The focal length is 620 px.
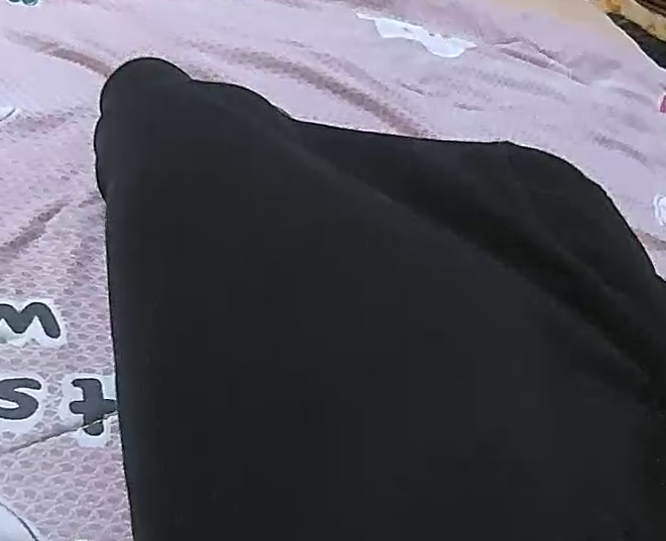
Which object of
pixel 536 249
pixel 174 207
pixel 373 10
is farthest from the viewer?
pixel 373 10

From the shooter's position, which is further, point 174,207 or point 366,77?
point 366,77

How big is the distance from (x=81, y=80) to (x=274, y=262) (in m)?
0.20

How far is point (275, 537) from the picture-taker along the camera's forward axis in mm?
122

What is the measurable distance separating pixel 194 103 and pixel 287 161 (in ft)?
0.15

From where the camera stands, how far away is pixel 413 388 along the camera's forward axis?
15.0cm

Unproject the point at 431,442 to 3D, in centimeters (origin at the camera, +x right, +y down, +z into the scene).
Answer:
(2.3, 4.0, 14.1)

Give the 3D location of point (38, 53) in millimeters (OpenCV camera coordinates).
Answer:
(-166, -132, 315)

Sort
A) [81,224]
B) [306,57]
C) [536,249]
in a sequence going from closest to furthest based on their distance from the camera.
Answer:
1. [536,249]
2. [81,224]
3. [306,57]

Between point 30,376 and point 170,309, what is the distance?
55mm

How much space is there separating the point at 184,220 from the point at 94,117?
0.13 meters

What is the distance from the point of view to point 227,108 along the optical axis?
0.686 feet

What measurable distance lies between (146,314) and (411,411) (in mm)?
73

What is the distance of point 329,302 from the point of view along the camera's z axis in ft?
0.53

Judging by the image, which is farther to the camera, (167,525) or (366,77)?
(366,77)

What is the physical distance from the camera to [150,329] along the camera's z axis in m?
0.15

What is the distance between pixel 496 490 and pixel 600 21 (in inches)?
36.13

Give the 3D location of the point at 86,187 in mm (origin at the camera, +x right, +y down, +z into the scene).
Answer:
(-99, -36, 237)

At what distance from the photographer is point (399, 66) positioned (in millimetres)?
404

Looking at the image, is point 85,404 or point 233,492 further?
point 85,404

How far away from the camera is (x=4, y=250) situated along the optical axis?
203mm

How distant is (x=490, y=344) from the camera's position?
0.17 metres

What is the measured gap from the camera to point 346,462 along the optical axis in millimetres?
135
